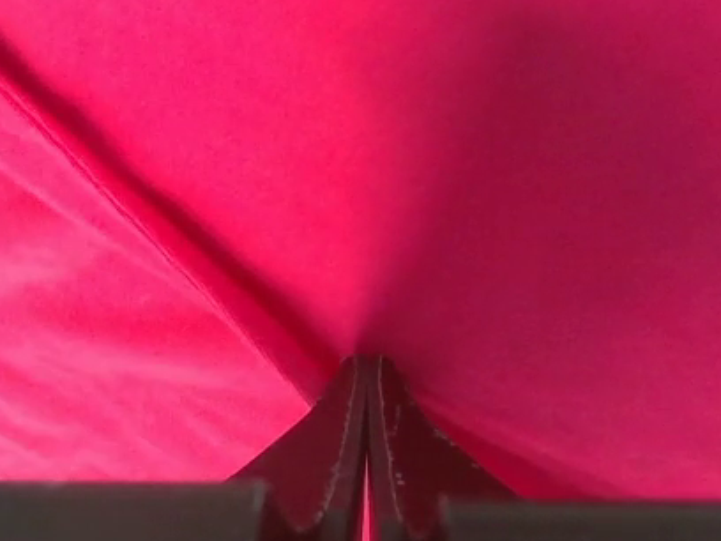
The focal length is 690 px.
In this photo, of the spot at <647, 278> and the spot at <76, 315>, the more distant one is the spot at <76, 315>.
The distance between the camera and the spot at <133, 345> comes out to 17.3 cm.
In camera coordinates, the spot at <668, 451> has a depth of 12.5 cm.
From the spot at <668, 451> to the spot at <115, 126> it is 12.7 cm.
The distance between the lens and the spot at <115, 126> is 14.6 cm.
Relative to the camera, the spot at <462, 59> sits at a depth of 11.0 cm.
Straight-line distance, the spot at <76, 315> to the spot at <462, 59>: 12.1 cm.
